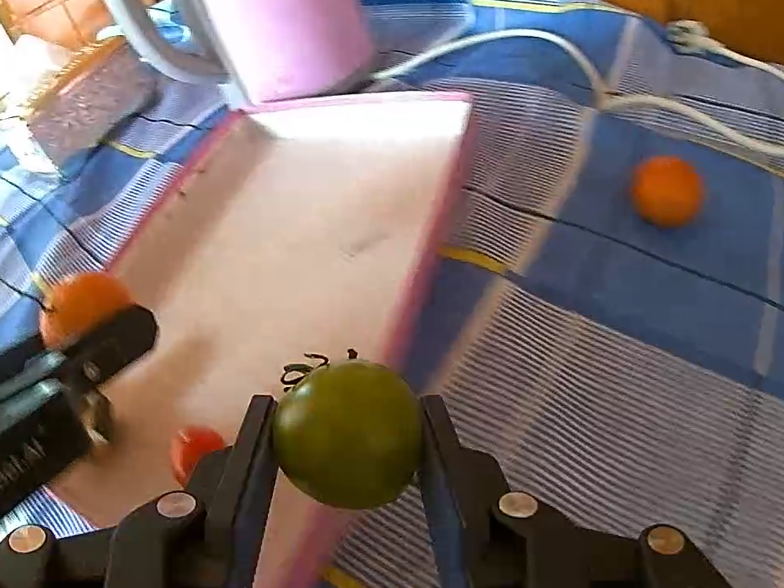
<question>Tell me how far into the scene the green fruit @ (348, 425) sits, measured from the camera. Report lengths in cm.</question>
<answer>Roughly 9.9 centimeters</answer>
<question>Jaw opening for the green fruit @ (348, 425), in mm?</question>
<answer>Roughly 31 millimeters</answer>
